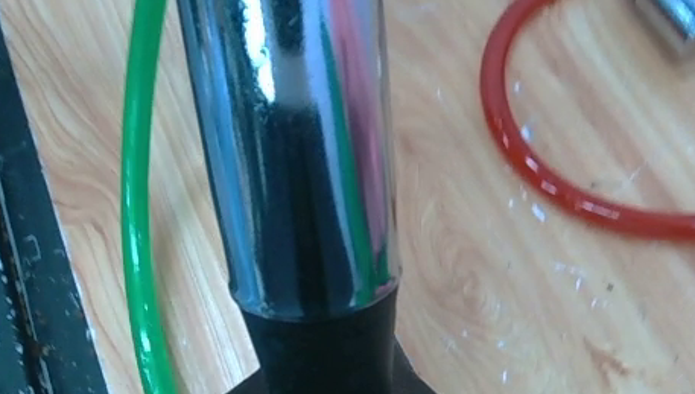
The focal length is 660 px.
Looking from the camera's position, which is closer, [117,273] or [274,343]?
[274,343]

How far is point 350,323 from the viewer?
79mm

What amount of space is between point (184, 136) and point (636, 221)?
0.731ft

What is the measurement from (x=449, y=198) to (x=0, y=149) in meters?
0.235

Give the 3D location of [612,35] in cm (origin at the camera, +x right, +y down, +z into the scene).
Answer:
(13.9, -8.4, 34.5)

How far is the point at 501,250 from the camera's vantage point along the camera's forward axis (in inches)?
11.76

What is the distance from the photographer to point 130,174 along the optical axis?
1.000 feet

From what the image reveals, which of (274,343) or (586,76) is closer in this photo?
(274,343)

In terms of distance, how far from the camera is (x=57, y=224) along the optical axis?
12.87 inches

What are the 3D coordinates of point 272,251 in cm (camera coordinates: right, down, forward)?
(-0.8, 0.6, 7.5)

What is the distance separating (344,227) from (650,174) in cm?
27.6

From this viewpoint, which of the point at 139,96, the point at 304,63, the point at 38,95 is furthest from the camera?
the point at 38,95

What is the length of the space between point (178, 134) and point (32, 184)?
0.078m

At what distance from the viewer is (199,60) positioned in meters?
0.071

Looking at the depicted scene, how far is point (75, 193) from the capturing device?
330mm

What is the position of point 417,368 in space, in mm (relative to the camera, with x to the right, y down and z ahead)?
(30, 75, 278)

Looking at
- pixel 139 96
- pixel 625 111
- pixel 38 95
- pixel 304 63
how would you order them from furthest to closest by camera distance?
pixel 38 95 → pixel 625 111 → pixel 139 96 → pixel 304 63

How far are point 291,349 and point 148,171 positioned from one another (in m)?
0.271

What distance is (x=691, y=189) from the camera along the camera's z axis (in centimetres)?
30.4

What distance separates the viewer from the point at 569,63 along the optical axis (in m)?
0.339

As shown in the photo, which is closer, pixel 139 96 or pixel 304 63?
pixel 304 63

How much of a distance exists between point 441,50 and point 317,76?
0.292 metres

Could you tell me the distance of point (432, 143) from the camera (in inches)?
12.81
